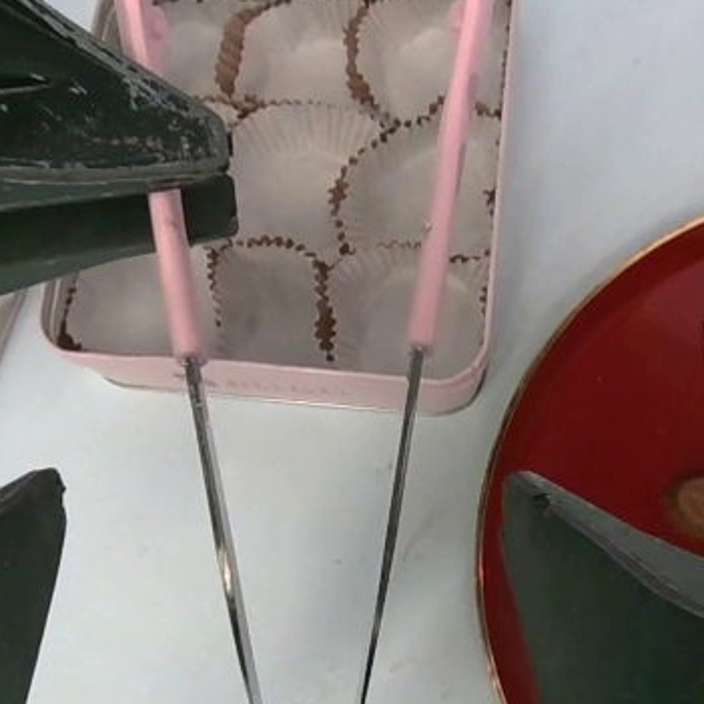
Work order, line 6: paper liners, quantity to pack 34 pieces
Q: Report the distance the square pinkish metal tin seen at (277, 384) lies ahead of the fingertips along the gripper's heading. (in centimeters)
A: 12.2 cm
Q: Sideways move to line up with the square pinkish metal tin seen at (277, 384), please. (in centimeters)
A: left 0.2 cm
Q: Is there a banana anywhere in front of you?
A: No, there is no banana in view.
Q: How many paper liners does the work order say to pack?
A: 34 pieces
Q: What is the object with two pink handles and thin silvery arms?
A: It looks like a pair of tongs.
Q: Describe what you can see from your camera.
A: A pale surface holds an open container with pleated paper cups inside, and part of a round red item with a gold-coloured rim is at the right. Dark gripper parts come in from the sides, and one gripper is holding a utensil with two long metal arms in front of the container.
